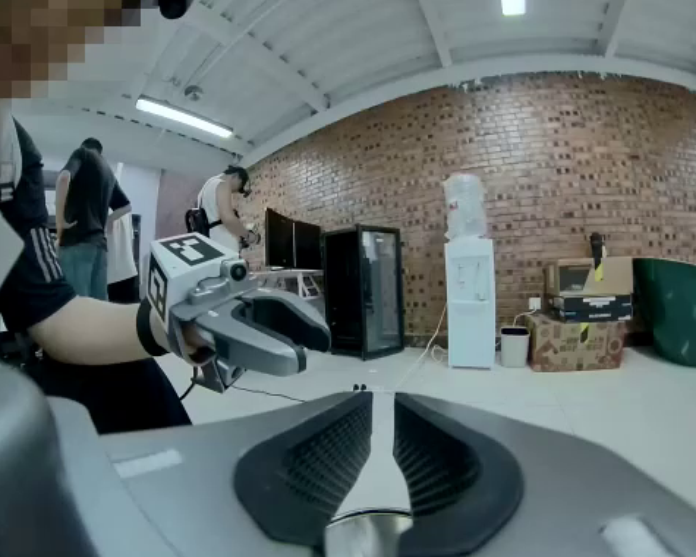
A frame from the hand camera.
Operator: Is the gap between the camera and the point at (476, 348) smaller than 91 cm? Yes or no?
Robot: No.
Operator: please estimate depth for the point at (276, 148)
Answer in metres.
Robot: 2.778 m.
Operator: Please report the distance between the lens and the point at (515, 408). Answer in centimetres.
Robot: 72.6 cm.
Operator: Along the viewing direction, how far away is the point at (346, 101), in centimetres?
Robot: 215.9 cm.
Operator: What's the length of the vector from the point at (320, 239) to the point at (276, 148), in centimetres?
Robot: 159.8 cm.
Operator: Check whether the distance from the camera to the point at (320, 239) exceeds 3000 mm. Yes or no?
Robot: No.
